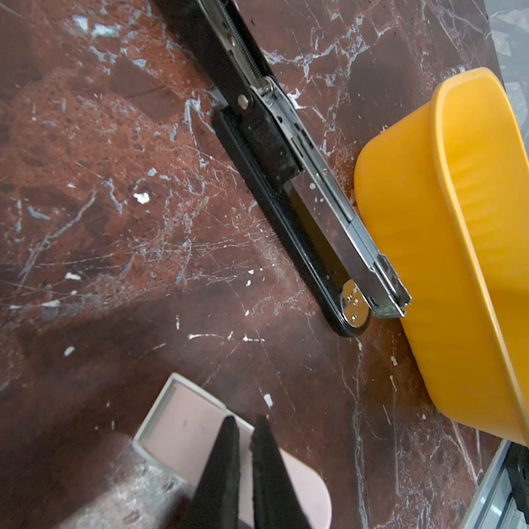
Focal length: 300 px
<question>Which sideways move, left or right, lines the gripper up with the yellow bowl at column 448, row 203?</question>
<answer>Right</answer>
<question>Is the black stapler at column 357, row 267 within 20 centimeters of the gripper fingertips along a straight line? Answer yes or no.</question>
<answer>Yes</answer>
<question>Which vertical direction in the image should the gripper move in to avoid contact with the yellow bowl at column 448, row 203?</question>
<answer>Down</answer>
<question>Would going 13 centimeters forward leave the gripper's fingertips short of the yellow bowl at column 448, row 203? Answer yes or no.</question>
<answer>No</answer>
